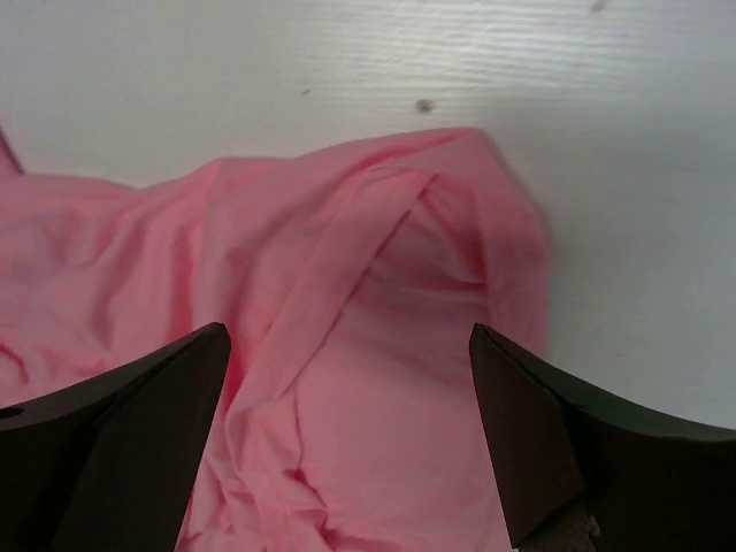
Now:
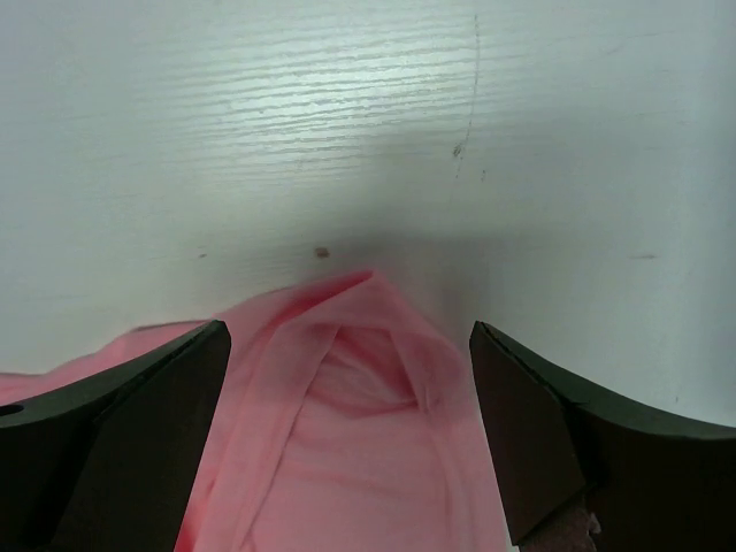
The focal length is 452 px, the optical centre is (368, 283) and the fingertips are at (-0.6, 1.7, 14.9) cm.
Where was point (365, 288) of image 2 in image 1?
[461, 145]
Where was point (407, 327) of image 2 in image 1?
[494, 198]
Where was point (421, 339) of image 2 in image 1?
[505, 215]
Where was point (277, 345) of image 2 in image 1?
[359, 194]
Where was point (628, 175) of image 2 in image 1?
out of view
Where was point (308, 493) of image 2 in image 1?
[357, 358]
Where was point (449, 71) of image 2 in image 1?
out of view
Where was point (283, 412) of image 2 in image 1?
[350, 267]
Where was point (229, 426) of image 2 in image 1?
[297, 268]
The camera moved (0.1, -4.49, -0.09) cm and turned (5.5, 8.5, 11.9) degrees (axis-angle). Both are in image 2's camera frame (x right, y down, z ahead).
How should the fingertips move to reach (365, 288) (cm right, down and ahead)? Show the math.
Same point in image 1: (461, 145)
Lens distortion: small
With the camera's turn undone = (461, 145) rotated by (-5.5, -8.5, -11.9) degrees = (367, 184)
Parallax in y = 184 − 288 = -104 px
Pixels from centre = 184 − 283 = -99 px
Depth = (focal length × move down − pixels from centre × move ahead) ÷ parallax = (452 × (-4.49) − (-99) × (-0.09)) ÷ (-104) = (-2029.48 − 8.91) ÷ (-104) = -2038.39 ÷ (-104) = 19.6 cm
Right of the camera = (x − centre x) × depth ÷ focal length = (365 − 368) × 19.6 ÷ 452 = -0.1 cm
Down from the camera = (y − centre y) × depth ÷ focal length = (288 − 283) × 19.6 ÷ 452 = 0.2 cm
From the fingertips = (right, down, depth) − fingertips = (-0.1, 0.2, 19.6) − (-0.6, 1.7, 14.9) = (0.5, -1.5, 4.7) cm
Between the fingers? no
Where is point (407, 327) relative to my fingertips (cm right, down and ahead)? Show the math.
Same point in image 1: (494, 198)
Lens distortion: small
With the camera's turn undone = (494, 198) rotated by (-5.5, -8.5, -11.9) degrees = (408, 227)
Parallax in y = 227 − 327 = -100 px
Pixels from centre = 227 − 283 = -56 px
Depth = (focal length × move down − pixels from centre × move ahead) ÷ parallax = (452 × (-4.49) − (-56) × (-0.09)) ÷ (-100) = (-2029.48 − 5.04) ÷ (-100) = -2034.52 ÷ (-100) = 20.3 cm
Right of the camera = (x − centre x) × depth ÷ focal length = (407 − 368) × 20.3 ÷ 452 = 1.8 cm
Down from the camera = (y − centre y) × depth ÷ focal length = (327 − 283) × 20.3 ÷ 452 = 2.0 cm
From the fingertips = (right, down, depth) − fingertips = (1.8, 2.0, 20.3) − (-0.6, 1.7, 14.9) = (2.4, 0.3, 5.4) cm
Between the fingers? no
